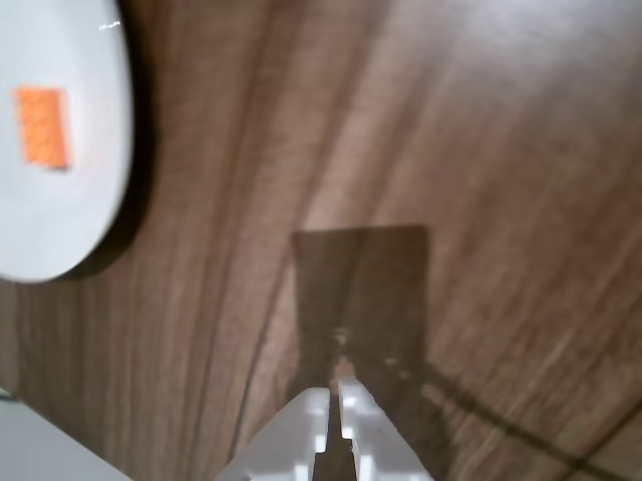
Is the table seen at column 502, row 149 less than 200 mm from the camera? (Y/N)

Y

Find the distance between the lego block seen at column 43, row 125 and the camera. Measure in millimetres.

165

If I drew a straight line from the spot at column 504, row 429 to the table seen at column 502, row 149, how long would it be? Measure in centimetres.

11.0

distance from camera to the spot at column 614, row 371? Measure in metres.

0.121

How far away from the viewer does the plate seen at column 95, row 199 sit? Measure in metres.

0.164

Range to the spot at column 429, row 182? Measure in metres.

0.128

